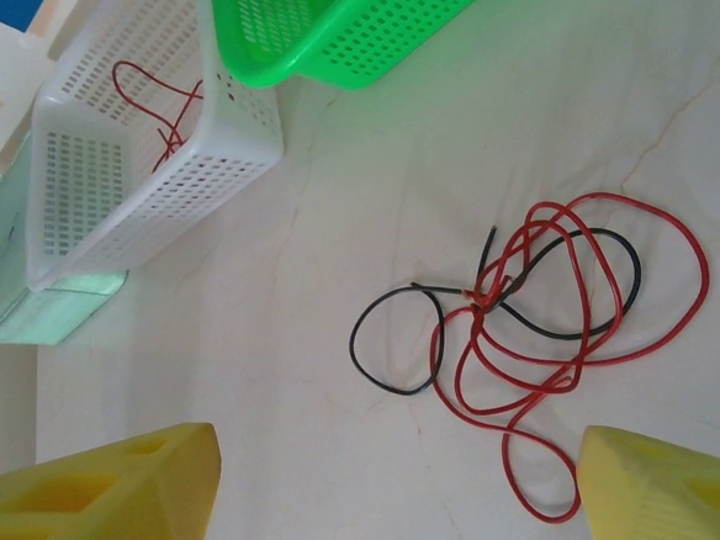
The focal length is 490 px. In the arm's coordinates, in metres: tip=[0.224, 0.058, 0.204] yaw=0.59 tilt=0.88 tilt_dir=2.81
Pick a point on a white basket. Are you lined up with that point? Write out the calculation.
White basket: pixel (234, 152)
Where the gripper would land if lowered vertically: (620, 400)
Gap right in the picture: about -0.255 m
Gap up in the picture: about 0.182 m
Picture right, in the arm's axes = (cos(yaw), sin(yaw)) = (cos(0.59), sin(0.59)) = (0.831, 0.556)
Picture up, in the arm's axes = (-sin(yaw), cos(yaw)) = (-0.556, 0.831)
Move = gap right * picture right + gap up * picture up = -0.255 * (0.831, 0.556) + 0.182 * (-0.556, 0.831) = (-0.313, 0.009) m
New position = tip + move = (0.224, 0.058) + (-0.313, 0.009) = (-0.089, 0.067) m
Length of the move = sqrt((-0.313)^2 + 0.009^2) = 0.313 m
Lined up (within 0.02 m)? 0.313 >= 0.02, so no
